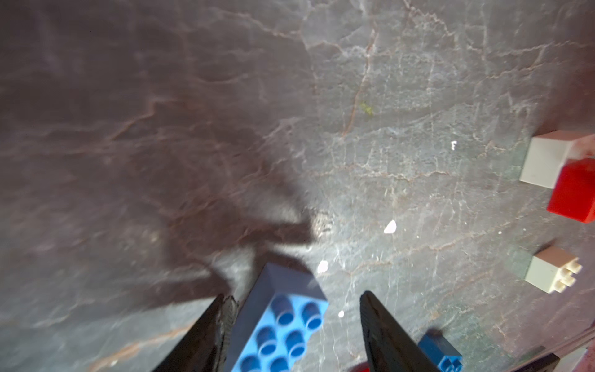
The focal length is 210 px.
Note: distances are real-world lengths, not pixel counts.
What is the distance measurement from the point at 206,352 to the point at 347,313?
0.327 ft

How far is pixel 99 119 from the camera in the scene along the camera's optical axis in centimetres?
6.7

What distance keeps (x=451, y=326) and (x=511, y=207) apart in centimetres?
12.0

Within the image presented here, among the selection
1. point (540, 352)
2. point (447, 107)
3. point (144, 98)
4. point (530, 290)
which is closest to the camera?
point (144, 98)

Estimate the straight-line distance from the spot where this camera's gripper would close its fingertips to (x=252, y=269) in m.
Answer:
0.026

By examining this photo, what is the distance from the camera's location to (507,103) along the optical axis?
13.1 cm

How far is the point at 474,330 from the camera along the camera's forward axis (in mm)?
226

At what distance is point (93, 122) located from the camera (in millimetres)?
67

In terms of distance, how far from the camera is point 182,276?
9.3cm

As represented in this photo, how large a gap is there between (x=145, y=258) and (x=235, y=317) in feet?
0.173

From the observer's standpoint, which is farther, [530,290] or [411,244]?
[530,290]

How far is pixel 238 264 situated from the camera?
10.1 cm

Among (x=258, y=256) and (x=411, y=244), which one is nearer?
(x=258, y=256)

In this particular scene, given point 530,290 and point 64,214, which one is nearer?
point 64,214

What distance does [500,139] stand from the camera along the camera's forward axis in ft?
0.458

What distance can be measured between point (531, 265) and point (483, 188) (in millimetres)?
153

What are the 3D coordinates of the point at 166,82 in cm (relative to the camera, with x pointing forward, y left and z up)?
(7.0, 4.3, 3.2)

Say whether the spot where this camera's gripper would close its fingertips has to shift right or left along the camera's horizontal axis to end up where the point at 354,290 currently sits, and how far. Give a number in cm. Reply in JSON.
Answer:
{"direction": "right", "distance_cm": 3.9}

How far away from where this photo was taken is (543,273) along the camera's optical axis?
0.695 feet

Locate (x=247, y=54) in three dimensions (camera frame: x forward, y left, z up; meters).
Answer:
(0.076, 0.017, 0.044)

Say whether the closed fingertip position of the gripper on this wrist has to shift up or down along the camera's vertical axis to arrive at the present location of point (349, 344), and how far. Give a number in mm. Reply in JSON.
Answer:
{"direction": "down", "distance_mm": 59}

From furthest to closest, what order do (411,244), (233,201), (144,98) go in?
1. (411,244)
2. (233,201)
3. (144,98)

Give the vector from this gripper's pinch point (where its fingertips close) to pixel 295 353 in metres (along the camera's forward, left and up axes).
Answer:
(0.006, 0.000, -0.026)

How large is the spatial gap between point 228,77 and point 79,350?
0.123 metres

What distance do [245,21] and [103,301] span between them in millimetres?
116

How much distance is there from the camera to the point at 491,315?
0.750 ft

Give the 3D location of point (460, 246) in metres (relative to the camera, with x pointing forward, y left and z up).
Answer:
(0.164, -0.130, -0.045)
